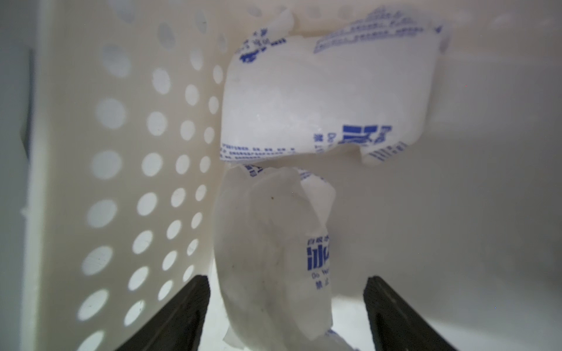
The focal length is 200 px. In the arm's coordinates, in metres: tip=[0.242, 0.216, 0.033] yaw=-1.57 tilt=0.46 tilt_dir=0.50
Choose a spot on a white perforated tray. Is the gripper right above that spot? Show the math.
White perforated tray: at (121, 151)
Spot straight below the gripper: (284, 286)
Gap right in the picture: about -0.049 m
Gap up in the picture: about 0.059 m
Picture right, in the arm's axes = (cos(yaw), sin(yaw)) = (cos(-1.57), sin(-1.57)) = (0.001, -1.000)
Picture up, in the arm's axes = (-sin(yaw), cos(yaw)) = (1.000, 0.001)
Move = gap right * picture right + gap up * picture up = -0.049 * (0.001, -1.000) + 0.059 * (1.000, 0.001) = (0.059, 0.049) m
New position = tip + move = (0.242, 0.216) + (0.059, 0.049) = (0.301, 0.265) m
Length of the move = sqrt(0.059^2 + 0.049^2) = 0.077 m
Lined up (within 0.02 m)? 0.077 >= 0.02, so no
